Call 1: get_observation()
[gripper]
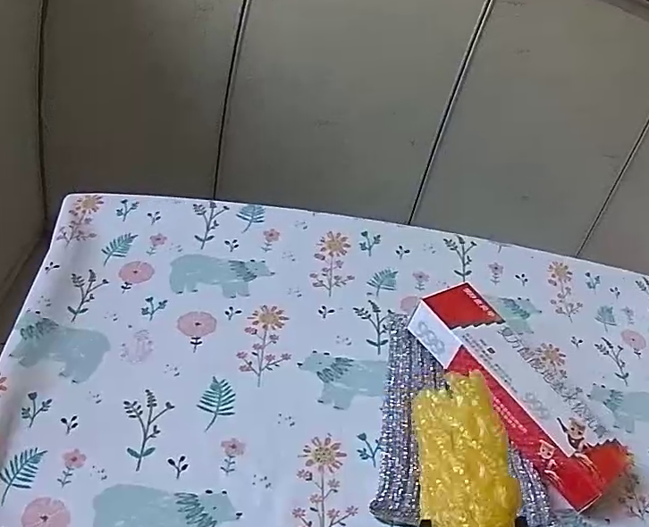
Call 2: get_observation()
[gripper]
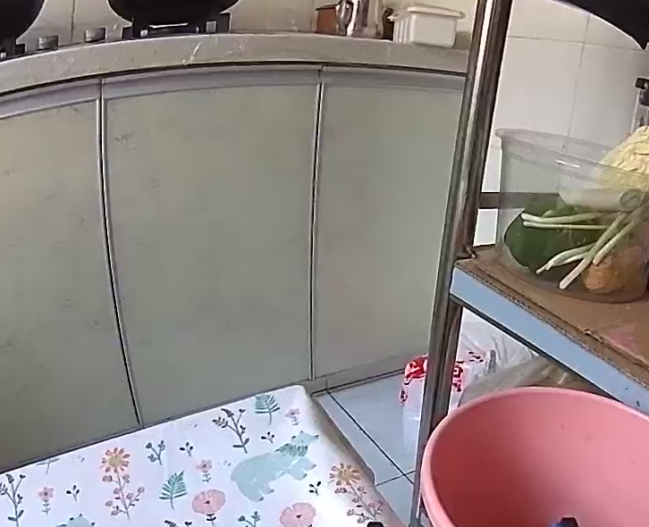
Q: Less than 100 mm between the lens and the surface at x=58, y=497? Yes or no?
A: no
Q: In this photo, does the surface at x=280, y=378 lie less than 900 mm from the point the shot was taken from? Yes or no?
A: no
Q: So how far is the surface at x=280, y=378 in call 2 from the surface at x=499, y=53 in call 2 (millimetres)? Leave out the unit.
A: 830
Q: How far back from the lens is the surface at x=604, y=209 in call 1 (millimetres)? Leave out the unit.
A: 1085
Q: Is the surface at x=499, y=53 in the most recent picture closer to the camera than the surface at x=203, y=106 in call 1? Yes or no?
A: yes
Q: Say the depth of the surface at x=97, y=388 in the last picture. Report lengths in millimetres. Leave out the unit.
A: 993
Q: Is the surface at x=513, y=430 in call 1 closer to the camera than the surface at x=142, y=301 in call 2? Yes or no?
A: yes
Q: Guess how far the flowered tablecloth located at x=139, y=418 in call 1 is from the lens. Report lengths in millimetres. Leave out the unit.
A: 250
